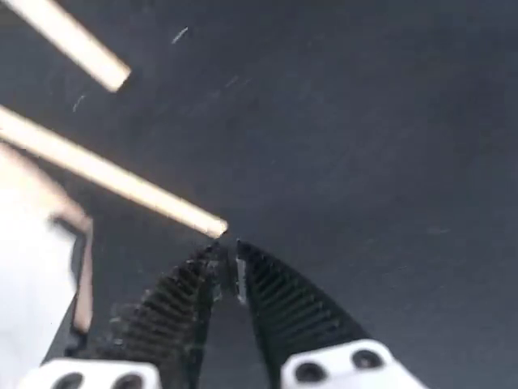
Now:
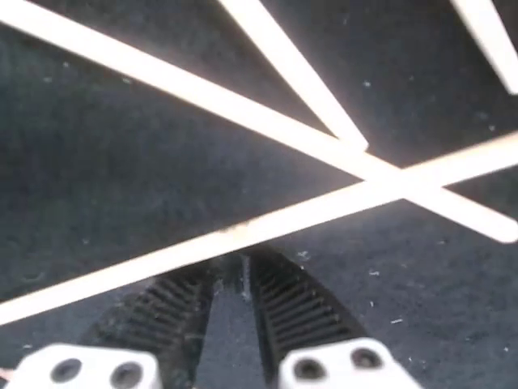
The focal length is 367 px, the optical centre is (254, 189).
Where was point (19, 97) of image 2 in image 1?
out of view
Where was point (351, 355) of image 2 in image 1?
on the gripper
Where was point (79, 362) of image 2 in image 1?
on the gripper
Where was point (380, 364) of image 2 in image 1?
on the gripper
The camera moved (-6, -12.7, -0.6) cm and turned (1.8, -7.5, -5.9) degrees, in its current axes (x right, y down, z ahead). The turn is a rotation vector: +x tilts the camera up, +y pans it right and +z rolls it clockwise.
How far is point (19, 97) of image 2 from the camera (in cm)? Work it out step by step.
In image 1: out of view, so can't triangulate
Depth ~ 9.4 cm
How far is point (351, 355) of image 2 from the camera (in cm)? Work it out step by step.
In image 1: it moves with the camera, so can't triangulate
Depth ~ 7.7 cm
